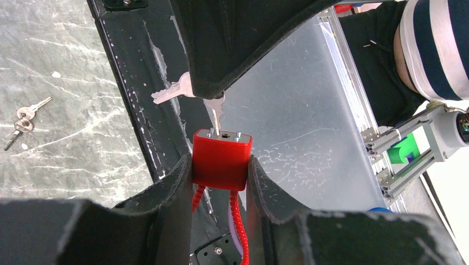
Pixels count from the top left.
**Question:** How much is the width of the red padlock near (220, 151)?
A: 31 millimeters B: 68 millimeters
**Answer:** A

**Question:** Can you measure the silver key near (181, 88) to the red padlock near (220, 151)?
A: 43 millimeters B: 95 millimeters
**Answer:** A

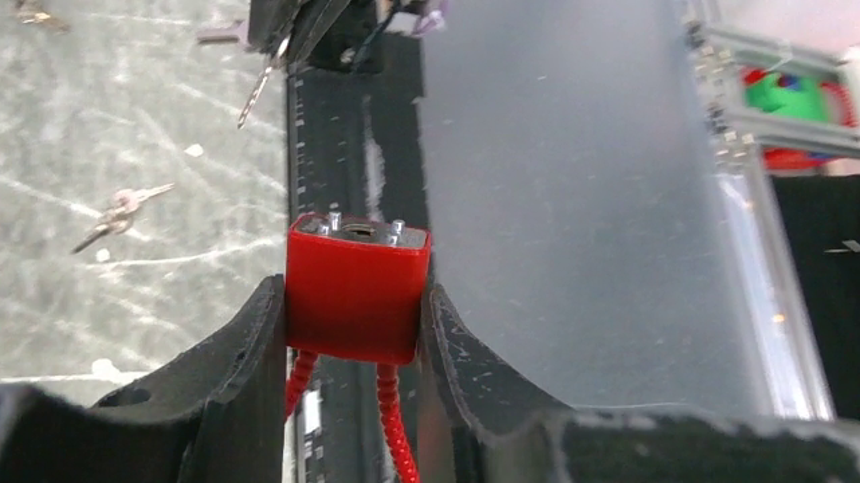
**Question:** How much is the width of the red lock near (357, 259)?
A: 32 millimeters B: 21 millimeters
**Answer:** A

